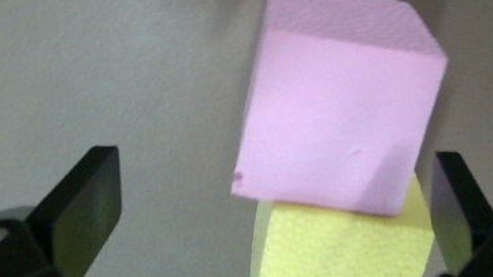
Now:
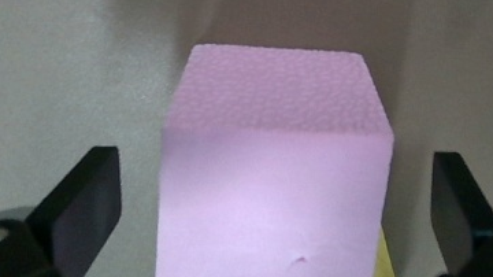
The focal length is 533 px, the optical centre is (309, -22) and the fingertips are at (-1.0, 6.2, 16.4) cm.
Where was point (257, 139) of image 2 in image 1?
[337, 49]
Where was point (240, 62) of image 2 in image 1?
out of view
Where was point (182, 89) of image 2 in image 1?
[273, 8]
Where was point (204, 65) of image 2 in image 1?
out of view
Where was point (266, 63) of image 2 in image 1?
out of view
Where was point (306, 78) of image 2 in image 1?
[369, 13]
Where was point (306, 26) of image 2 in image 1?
out of view
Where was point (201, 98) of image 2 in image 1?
[291, 15]
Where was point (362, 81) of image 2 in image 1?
[414, 21]
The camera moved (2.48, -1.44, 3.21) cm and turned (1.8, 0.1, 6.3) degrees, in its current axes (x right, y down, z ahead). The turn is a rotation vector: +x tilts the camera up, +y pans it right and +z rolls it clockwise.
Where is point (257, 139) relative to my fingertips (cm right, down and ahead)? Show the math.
Same point in image 1: (337, 49)
Lens distortion: small
Without the rotation = (337, 49) rotated by (-1.8, -0.1, -6.3) degrees = (345, 63)
Disparity in x = 345 - 257 = 88 px
Pixels from centre = 345 - 309 = 36 px
Depth = (focal length * move right - pixels from centre * move ahead) / disparity = (533 * 2.48 - 36 * 3.21) / 88 = (1321.84 - 115.56) / 88 = 1206.28 / 88 = 13.7 cm
Right of the camera = (x - centre x) * depth / focal length = (257 - 309) * 13.7 / 533 = -1.3 cm
Down from the camera = (y - centre y) * depth / focal length = (139 - (-22)) * 13.7 / 533 = 4.1 cm
Offset = (right, down, depth) - fingertips = (-1.3, 4.1, 13.7) - (-1.0, 6.2, 16.4) = (-0.3, -2.1, -2.7) cm
Would the fingertips close on that exact spot? no
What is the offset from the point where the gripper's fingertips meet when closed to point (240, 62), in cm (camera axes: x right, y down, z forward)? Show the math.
Same point in image 1: out of view, so can't triangulate
Depth by eye ~ 17.5 cm
Right of the camera = (x - centre x) * depth / focal length = (240 - 309) * 17.5 / 533 = -2.3 cm
Down from the camera = (y - centre y) * depth / focal length = (62 - (-22)) * 17.5 / 533 = 2.8 cm
Offset = (right, down, depth) - fingertips = (-2.3, 2.8, 17.5) - (-1.0, 6.2, 16.4) = (-1.3, -3.4, 1.1) cm
Would the fingertips close on that exact spot? no
